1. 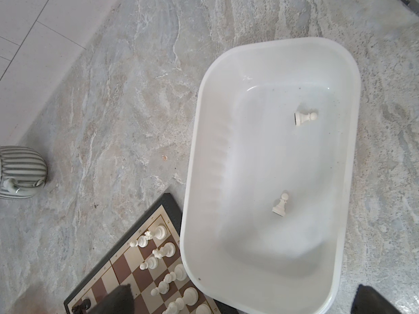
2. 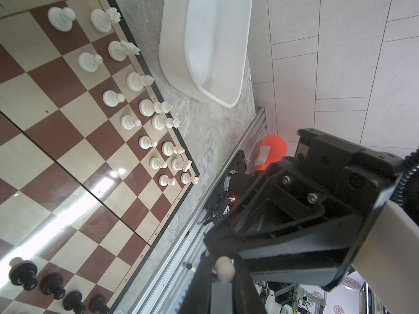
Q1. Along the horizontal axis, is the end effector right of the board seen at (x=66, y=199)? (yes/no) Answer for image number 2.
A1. yes

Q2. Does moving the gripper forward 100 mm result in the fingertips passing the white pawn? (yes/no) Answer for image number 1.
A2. no

